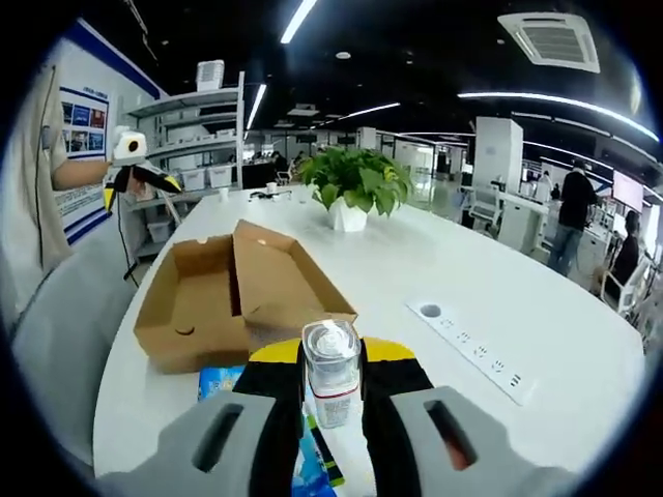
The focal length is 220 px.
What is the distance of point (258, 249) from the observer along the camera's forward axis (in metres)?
0.457

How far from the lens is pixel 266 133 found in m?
5.657

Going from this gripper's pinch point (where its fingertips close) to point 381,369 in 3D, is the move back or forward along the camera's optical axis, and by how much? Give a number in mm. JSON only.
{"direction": "back", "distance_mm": 51}

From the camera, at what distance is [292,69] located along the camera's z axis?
2.821 metres

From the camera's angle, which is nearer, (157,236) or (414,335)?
(414,335)

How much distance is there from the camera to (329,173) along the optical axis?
0.633m

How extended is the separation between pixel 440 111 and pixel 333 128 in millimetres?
3143

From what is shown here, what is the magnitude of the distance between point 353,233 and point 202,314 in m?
0.532

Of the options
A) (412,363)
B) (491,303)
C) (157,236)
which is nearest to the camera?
(412,363)

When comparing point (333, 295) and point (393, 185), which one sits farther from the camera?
point (393, 185)

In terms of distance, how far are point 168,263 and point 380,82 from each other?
4.532 meters

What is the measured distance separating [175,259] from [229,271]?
136 millimetres

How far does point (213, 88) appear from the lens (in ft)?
5.431

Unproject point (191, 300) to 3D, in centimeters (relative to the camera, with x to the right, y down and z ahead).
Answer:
(-28.3, 11.3, 36.1)

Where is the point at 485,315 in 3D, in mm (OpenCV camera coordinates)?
(301, 140, 335)

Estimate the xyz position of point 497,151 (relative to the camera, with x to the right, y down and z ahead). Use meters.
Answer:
(3.855, -2.163, 3.657)

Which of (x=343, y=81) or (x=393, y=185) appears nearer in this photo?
(x=393, y=185)

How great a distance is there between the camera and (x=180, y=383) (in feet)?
0.641

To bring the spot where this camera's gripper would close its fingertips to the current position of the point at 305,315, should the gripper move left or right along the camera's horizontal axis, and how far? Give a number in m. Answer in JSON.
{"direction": "left", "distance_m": 0.043}

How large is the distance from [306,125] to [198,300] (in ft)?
21.371

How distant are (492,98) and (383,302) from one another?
4.967 meters

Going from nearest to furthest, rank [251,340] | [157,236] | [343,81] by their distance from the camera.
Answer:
[251,340]
[157,236]
[343,81]

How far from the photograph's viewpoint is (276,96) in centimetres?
427.6

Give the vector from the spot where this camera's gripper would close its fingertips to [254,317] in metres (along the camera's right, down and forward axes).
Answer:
(-0.098, 0.026, 0.094)

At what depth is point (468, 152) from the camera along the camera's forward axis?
4532 millimetres

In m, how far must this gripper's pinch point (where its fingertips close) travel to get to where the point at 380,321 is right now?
0.241

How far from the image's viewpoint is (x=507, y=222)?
2.141 m
